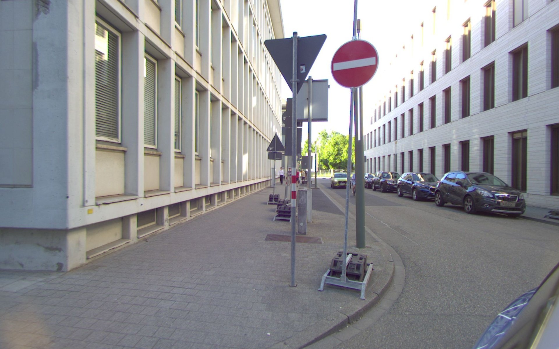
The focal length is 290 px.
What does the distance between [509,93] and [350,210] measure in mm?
11284

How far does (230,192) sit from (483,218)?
31.4 feet

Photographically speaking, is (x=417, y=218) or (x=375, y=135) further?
(x=375, y=135)

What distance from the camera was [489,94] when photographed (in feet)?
57.2

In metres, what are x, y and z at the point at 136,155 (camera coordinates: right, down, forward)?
(-2.59, -0.28, 5.38)

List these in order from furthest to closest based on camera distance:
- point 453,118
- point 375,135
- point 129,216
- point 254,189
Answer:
point 375,135 → point 453,118 → point 254,189 → point 129,216

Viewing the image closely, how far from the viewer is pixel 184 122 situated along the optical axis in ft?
26.0

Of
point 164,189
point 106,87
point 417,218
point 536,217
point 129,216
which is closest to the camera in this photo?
point 106,87

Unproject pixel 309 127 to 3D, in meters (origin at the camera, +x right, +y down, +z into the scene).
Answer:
(1.03, -1.30, 8.95)

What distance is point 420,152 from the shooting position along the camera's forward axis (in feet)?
88.7

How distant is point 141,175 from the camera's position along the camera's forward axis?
5.80 metres

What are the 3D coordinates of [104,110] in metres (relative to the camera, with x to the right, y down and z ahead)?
(-2.92, -1.00, 4.93)

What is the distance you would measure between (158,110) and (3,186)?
3.30m

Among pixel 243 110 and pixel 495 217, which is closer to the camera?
pixel 495 217

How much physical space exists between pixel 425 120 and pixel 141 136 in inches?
1010

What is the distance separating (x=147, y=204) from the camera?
5.65 m

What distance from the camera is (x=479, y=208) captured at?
1083 cm

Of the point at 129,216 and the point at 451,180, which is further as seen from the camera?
the point at 451,180

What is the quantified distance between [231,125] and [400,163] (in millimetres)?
24891

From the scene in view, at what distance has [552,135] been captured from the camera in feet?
41.6

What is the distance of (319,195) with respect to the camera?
62.3ft

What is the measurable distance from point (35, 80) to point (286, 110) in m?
6.92

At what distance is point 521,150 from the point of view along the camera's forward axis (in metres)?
15.0
